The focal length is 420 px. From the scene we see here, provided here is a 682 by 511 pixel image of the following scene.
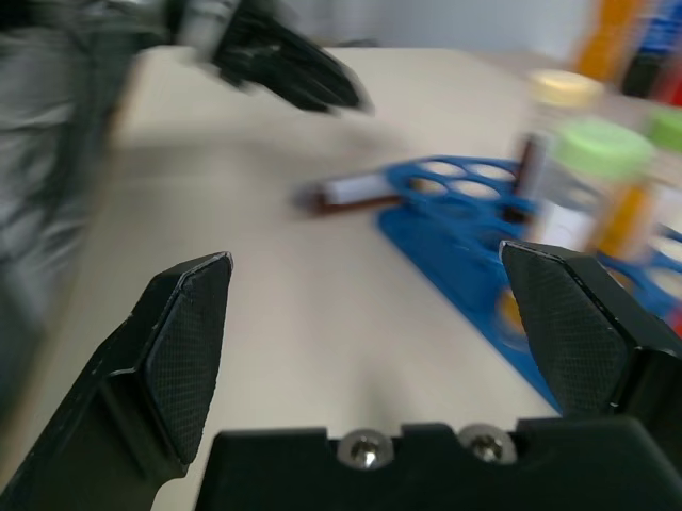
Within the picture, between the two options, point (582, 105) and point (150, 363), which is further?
point (582, 105)

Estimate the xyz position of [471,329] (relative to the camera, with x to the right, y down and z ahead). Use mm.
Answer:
(78, 43, 239)

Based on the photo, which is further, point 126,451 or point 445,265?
point 445,265

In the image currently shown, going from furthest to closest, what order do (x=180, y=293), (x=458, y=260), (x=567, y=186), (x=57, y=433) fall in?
1. (x=458, y=260)
2. (x=567, y=186)
3. (x=180, y=293)
4. (x=57, y=433)

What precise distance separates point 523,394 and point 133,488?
0.192 meters

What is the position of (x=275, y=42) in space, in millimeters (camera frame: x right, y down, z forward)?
(-40, -147, 291)

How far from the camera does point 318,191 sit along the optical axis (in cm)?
30.5

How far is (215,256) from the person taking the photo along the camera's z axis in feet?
0.310

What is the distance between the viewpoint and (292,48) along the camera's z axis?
0.292 meters

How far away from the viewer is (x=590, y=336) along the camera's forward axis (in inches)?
2.73

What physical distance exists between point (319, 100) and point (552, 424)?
296 mm

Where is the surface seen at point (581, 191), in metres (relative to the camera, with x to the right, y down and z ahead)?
(0.103, -0.026, 0.174)

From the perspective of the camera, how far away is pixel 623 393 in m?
0.064

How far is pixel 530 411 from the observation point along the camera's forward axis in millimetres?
199

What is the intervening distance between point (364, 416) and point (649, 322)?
0.145 meters

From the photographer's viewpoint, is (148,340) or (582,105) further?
(582,105)

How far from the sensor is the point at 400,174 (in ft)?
0.953

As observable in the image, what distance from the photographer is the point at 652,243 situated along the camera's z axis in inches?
8.88

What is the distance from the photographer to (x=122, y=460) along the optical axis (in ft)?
0.201

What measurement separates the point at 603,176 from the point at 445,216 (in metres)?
0.101

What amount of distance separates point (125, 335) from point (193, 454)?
1.02 inches

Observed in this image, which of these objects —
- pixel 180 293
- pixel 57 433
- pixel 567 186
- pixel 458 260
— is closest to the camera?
pixel 57 433

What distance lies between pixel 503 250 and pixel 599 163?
0.300ft
